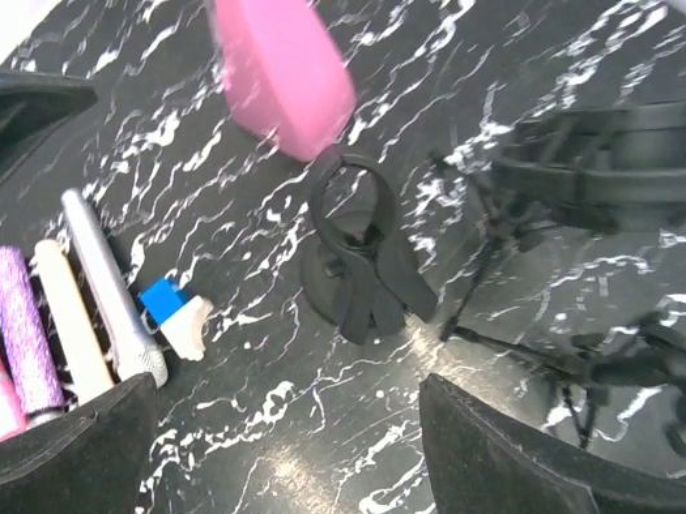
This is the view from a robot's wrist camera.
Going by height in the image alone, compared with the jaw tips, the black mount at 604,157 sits higher.
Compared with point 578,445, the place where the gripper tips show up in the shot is higher.
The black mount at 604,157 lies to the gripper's right.
